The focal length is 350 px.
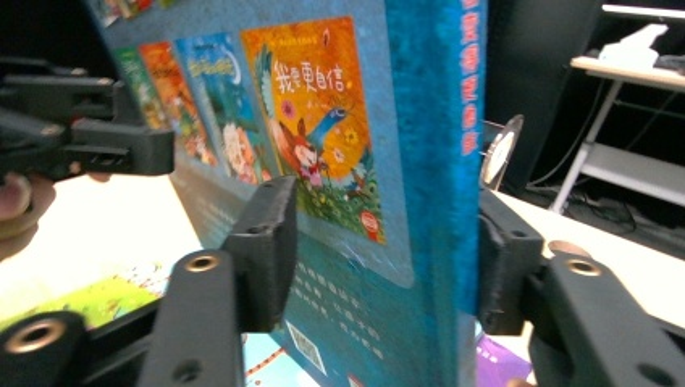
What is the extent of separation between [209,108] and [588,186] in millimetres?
2233

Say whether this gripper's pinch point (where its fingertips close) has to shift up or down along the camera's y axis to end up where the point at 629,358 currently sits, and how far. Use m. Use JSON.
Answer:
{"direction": "down", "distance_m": 0.016}

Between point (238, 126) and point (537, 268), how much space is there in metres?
0.101

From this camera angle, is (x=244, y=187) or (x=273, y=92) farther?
(x=244, y=187)

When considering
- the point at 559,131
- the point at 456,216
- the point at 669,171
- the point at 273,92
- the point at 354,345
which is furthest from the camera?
the point at 559,131

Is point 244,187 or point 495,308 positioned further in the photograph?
point 244,187

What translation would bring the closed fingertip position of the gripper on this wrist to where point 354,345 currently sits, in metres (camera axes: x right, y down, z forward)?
(-0.004, 0.055, 0.029)

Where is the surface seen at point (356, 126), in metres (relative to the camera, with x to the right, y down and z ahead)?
(0.003, -0.014, 0.073)

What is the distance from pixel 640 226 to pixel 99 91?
2236mm

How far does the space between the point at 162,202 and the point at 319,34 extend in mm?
426

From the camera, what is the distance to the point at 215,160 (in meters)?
0.172

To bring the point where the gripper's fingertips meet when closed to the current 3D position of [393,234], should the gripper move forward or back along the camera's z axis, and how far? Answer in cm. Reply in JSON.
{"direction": "back", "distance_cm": 3.2}

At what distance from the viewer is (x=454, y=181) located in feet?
0.230

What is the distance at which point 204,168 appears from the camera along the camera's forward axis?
0.623ft

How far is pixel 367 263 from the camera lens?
95mm

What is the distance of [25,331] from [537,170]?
2.067m

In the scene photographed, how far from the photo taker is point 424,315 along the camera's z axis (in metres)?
0.086

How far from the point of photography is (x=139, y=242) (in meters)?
0.374

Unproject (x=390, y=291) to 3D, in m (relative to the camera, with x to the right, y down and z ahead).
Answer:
(0.013, 0.026, 0.092)

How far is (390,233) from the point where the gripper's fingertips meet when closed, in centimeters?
3.1

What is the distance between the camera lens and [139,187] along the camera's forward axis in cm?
46.8

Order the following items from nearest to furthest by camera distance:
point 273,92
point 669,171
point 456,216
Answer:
point 456,216 < point 273,92 < point 669,171

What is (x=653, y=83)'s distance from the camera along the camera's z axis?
109.8cm

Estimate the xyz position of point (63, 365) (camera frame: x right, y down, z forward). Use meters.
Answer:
(-0.040, 0.025, 0.050)

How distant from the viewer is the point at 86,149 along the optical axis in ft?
0.509

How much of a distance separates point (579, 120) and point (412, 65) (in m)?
1.999

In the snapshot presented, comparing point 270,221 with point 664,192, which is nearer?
point 270,221
